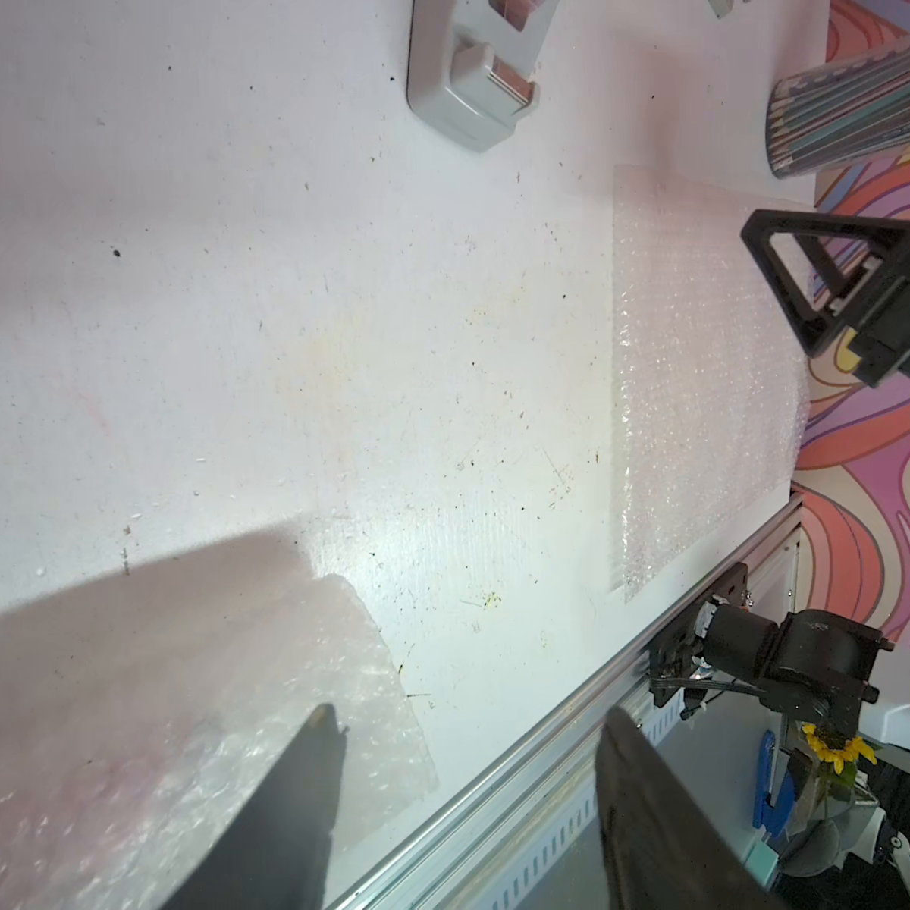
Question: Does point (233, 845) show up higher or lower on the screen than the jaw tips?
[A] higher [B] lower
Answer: B

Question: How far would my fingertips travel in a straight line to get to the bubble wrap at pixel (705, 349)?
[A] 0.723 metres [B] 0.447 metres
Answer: B

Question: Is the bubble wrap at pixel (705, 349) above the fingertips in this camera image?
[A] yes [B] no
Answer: A

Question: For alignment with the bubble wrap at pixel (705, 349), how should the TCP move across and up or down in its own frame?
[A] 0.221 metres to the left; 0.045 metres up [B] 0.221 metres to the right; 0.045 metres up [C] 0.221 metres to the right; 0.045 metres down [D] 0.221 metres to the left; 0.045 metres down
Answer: C

